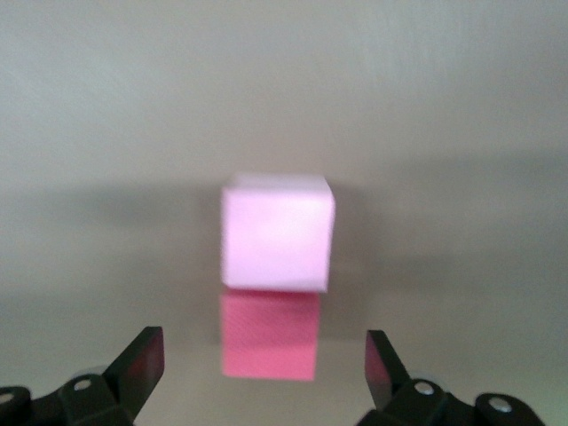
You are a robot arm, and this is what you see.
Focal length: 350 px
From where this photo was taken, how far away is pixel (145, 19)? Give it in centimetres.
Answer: 22.5cm
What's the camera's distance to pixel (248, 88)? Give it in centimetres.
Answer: 23.6cm
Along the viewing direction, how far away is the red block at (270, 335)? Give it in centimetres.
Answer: 22.0cm
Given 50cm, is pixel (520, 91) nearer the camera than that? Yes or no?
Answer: yes
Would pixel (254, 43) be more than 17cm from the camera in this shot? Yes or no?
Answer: yes
